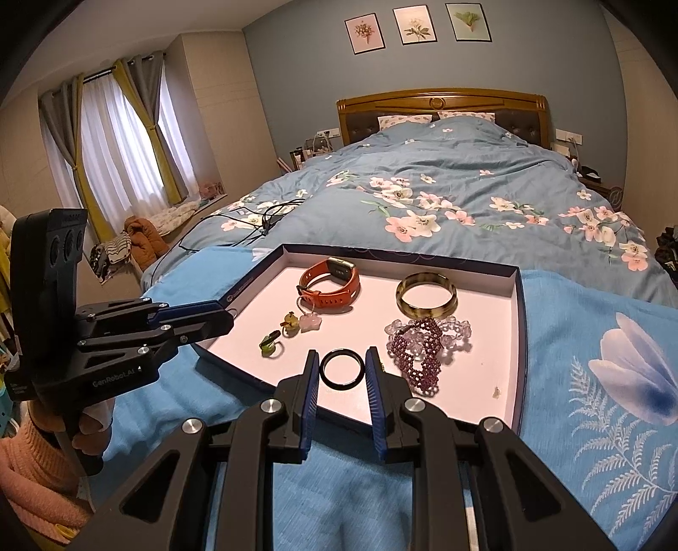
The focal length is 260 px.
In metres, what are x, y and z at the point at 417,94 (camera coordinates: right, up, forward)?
(0.623, 1.607, 1.578)

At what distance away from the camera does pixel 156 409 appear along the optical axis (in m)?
0.198

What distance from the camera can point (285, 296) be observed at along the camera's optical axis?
30.5 cm

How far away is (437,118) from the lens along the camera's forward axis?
1.561 meters

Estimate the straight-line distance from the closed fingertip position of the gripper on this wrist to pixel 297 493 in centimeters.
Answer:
10.0

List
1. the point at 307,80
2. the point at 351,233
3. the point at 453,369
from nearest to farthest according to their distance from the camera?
the point at 453,369 < the point at 351,233 < the point at 307,80

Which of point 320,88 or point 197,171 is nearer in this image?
point 320,88

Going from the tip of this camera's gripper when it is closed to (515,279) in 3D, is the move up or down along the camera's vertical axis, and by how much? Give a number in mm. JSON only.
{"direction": "up", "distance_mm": 50}

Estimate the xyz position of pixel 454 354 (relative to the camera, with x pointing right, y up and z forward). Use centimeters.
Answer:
(9.4, -5.0, 19.5)

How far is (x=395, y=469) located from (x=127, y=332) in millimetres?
214

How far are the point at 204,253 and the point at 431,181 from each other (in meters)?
0.735

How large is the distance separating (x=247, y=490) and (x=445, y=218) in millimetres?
649

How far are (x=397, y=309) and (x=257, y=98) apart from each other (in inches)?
119.70

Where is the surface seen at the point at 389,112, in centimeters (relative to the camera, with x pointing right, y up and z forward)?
(40.3, 149.6, 174.8)

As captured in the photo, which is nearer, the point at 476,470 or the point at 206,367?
the point at 476,470

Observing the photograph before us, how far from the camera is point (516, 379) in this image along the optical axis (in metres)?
0.149

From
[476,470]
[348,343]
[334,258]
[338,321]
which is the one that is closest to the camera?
[476,470]

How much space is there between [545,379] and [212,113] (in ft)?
9.175

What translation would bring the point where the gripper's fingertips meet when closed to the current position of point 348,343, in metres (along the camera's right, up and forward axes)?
(0.006, -0.009, 0.101)

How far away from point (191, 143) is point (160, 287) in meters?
2.476

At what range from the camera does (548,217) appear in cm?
53.1

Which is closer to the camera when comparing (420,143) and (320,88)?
(420,143)

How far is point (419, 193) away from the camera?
73.3 centimetres

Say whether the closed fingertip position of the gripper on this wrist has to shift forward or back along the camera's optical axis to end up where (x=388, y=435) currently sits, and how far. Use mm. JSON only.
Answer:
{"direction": "back", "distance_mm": 59}

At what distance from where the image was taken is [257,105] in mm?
2204

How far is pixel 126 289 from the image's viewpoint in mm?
1524

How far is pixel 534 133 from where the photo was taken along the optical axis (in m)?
1.262
